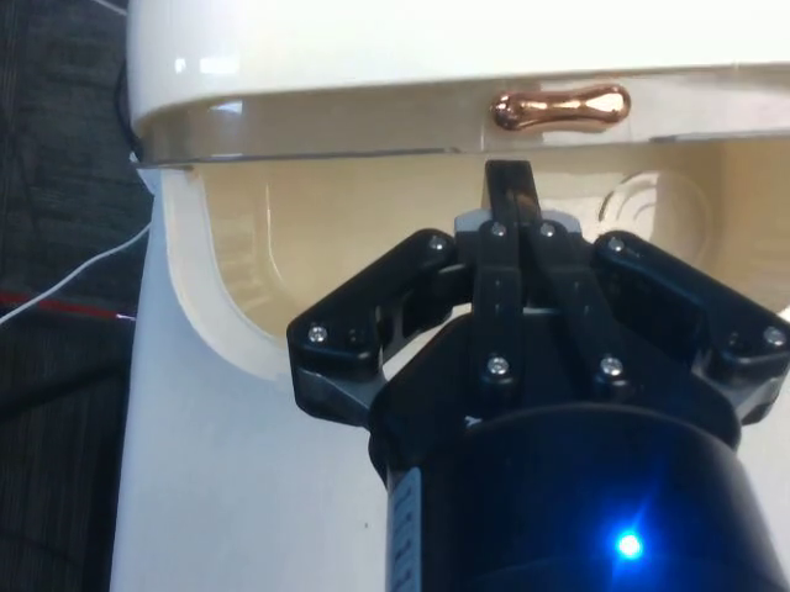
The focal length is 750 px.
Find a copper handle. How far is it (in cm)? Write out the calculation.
Position in the image: (563, 109)
Opposite edges: (490, 111), (629, 103)
Size in the image = √((629 - 490)² + (111 - 103)²) = 139 px
Real size ≈ 4.6 cm
Depth = focal length · real size / size in the image = 750 · 4.6 / 139 = 24.8 cm
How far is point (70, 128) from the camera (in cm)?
136.8
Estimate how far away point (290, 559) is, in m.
0.548
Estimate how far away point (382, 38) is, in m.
0.248
